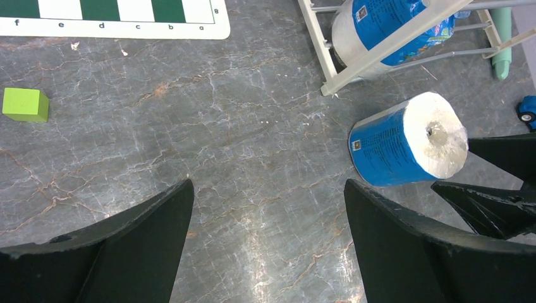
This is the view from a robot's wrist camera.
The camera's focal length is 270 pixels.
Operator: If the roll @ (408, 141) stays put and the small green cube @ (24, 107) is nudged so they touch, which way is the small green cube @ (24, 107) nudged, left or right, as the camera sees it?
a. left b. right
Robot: b
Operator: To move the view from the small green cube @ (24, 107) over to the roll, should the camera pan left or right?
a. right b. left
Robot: a
